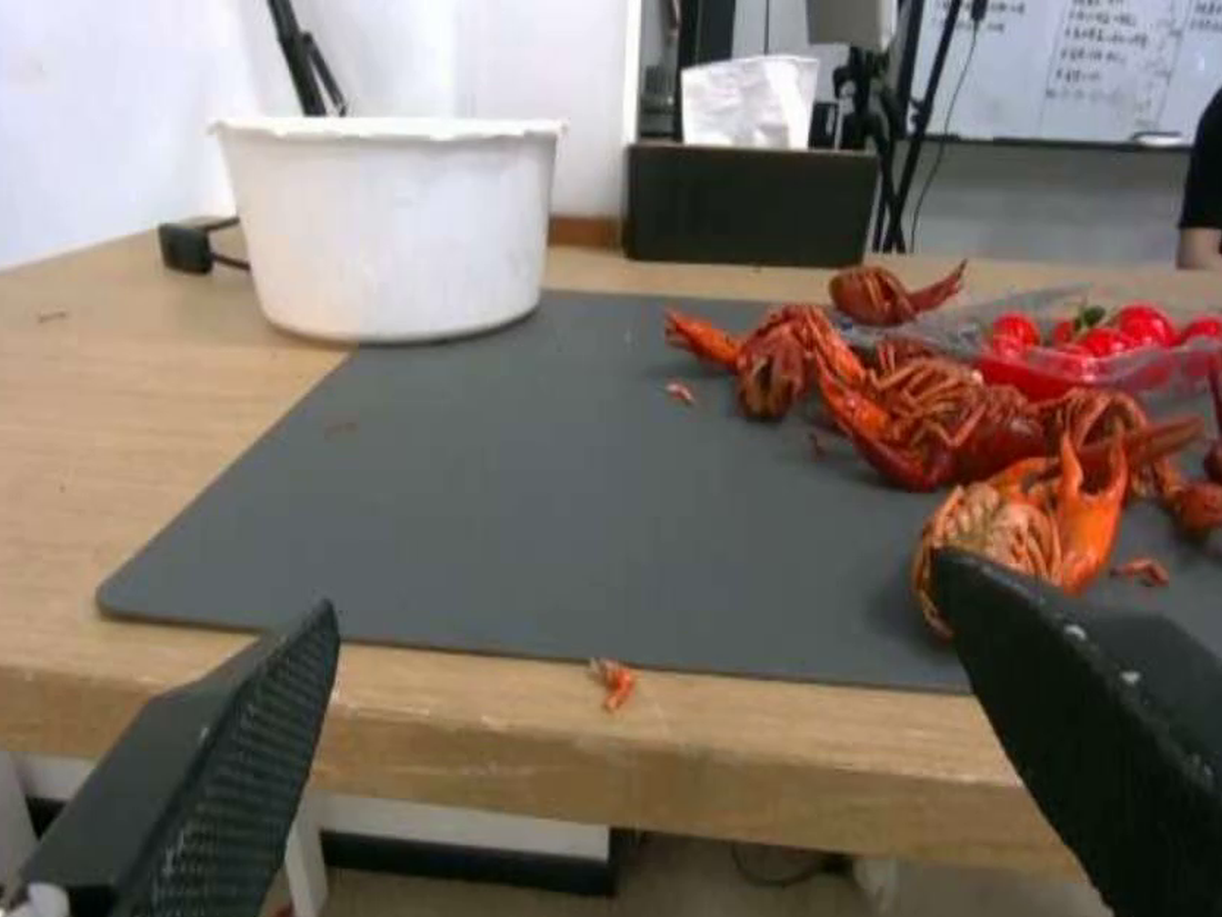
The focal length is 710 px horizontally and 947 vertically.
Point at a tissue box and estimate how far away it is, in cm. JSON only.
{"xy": [704, 203], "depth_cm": 65.1}
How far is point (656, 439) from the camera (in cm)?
32.3
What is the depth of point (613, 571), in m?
0.235
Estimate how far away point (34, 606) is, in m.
0.219
